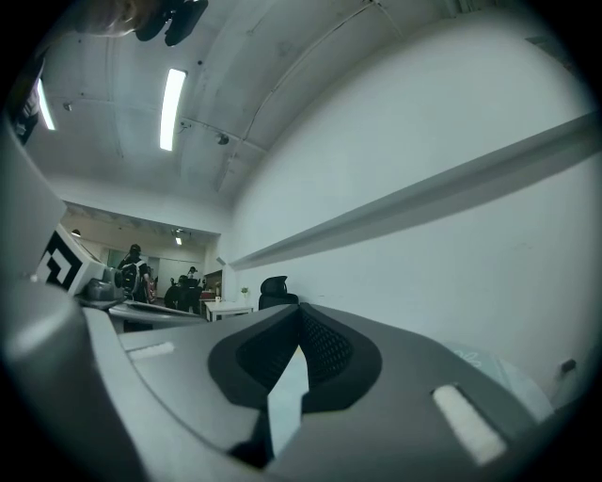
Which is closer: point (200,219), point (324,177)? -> Point (324,177).
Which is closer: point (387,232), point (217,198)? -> Point (387,232).
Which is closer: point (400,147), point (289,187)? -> Point (400,147).
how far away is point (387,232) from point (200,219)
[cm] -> About 321.5 cm.
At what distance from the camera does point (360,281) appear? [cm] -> About 83.0 cm.
